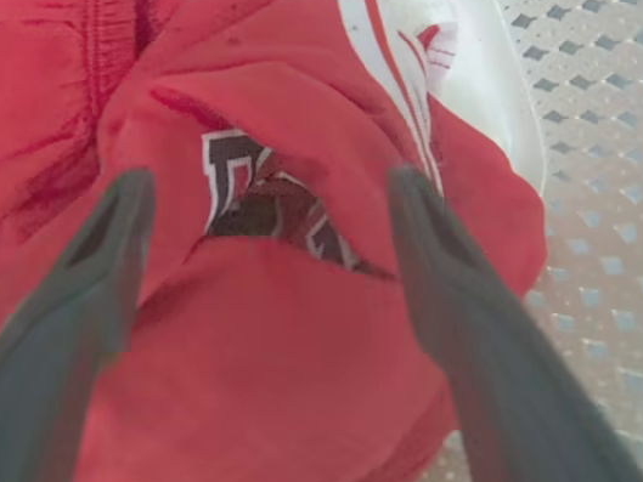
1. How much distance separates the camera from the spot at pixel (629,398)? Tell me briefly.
The spot at pixel (629,398) lies at roughly 184 mm from the camera.
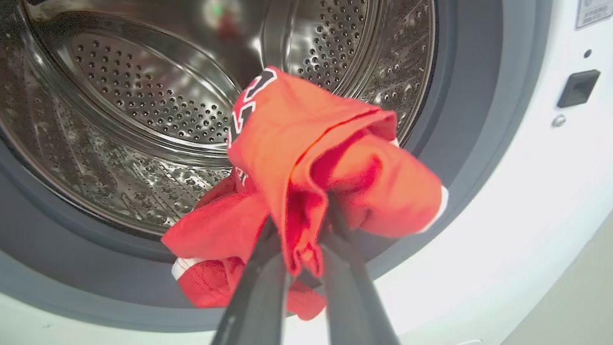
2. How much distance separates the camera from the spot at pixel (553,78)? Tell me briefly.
The spot at pixel (553,78) lies at roughly 174 mm from the camera.
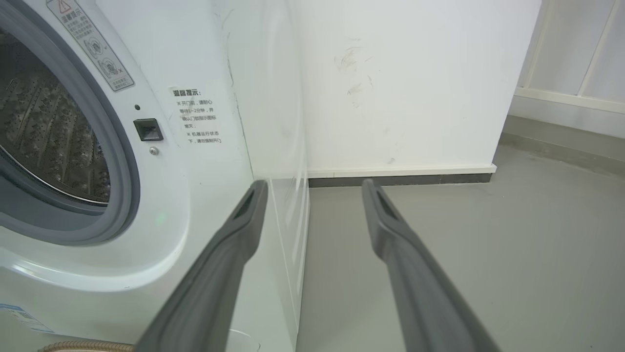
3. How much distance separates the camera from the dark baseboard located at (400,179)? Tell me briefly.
The dark baseboard located at (400,179) lies at roughly 931 mm from the camera.
